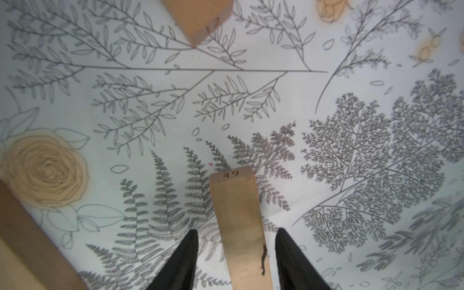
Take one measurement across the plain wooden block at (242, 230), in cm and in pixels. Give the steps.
True size ~ 2.3 cm
Opposite edges: (220, 234), (263, 227)
Apparent size = sqrt((263 - 220)**2 + (234 - 227)**2) = 44 px
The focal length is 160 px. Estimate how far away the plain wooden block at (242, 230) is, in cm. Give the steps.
Distance = focal length * true size / apparent size = 160 * 2.3 / 44 = 8.4 cm
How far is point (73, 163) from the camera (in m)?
0.087
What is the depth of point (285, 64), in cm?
9.0
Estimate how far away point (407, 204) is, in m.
0.119
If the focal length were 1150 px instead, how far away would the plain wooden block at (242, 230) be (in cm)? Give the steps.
Distance = focal length * true size / apparent size = 1150 * 2.3 / 44 = 60.1 cm
